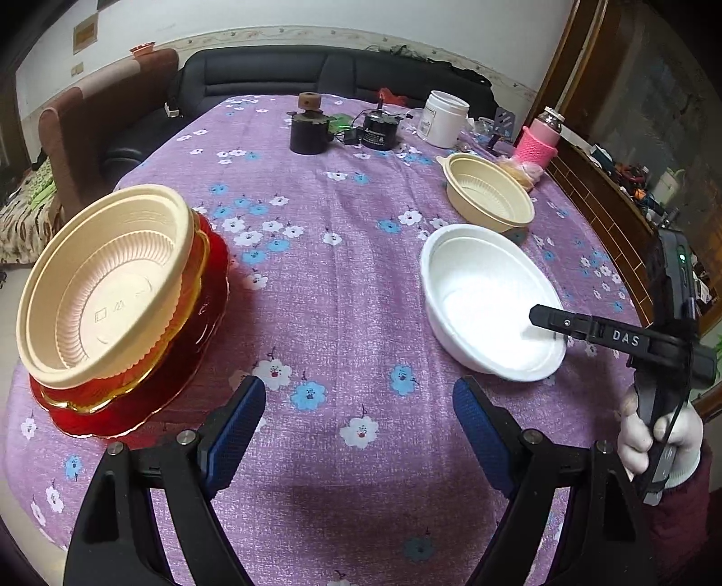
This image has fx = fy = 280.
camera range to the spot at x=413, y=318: 23.7 centimeters
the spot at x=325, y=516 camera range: 13.6 centimeters
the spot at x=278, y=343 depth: 20.0 centimeters
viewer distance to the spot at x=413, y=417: 18.8 centimeters
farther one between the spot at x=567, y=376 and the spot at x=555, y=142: The spot at x=555, y=142
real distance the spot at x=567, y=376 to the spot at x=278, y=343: 29.6 centimeters
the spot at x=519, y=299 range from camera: 24.1 centimeters
